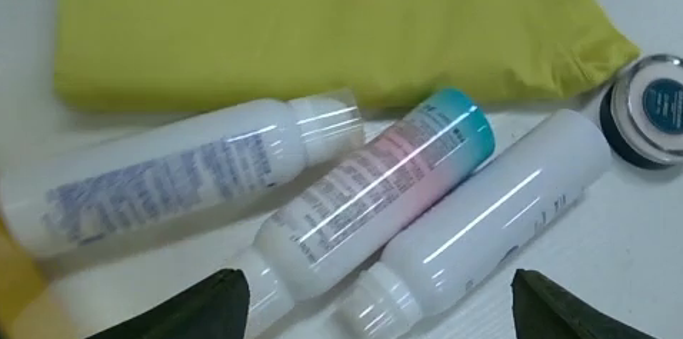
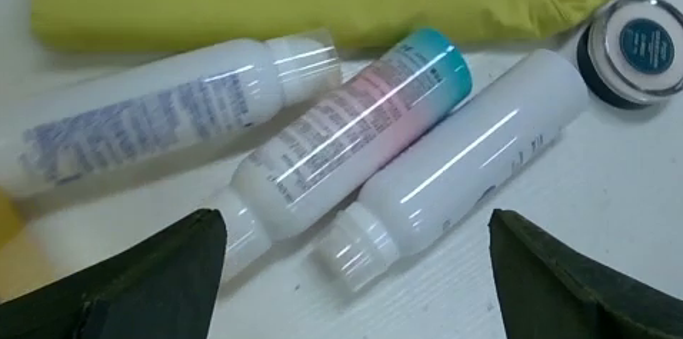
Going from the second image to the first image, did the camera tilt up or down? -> Up
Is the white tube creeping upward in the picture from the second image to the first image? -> No
